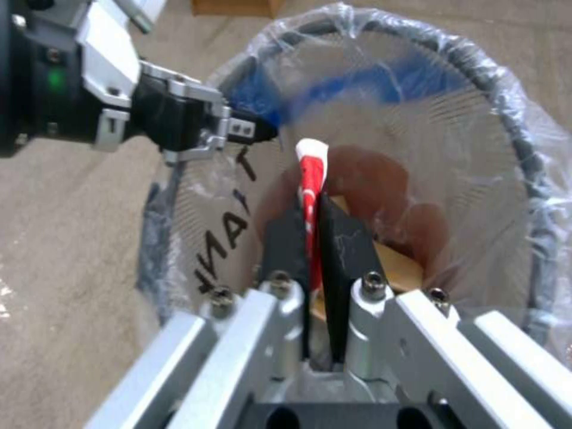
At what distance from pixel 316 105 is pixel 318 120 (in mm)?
13

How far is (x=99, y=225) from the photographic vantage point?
0.72 m

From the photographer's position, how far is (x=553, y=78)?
2.745 feet

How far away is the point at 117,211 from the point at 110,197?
53mm

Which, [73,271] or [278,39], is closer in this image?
[278,39]

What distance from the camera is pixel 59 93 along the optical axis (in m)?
0.15

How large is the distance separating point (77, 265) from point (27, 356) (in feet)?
0.52

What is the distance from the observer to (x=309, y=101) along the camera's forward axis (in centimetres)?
27.5

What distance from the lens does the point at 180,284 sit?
0.677 ft

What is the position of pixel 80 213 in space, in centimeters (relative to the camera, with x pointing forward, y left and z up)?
(74.8, 52.9, 0.7)

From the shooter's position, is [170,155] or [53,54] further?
[170,155]

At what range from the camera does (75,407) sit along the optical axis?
1.696ft

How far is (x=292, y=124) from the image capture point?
0.934ft

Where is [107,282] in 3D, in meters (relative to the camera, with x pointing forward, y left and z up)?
(0.643, 0.395, -0.109)

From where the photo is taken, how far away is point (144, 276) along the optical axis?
0.608 ft

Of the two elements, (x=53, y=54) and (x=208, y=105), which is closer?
(x=53, y=54)

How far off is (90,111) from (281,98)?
15.4 centimetres
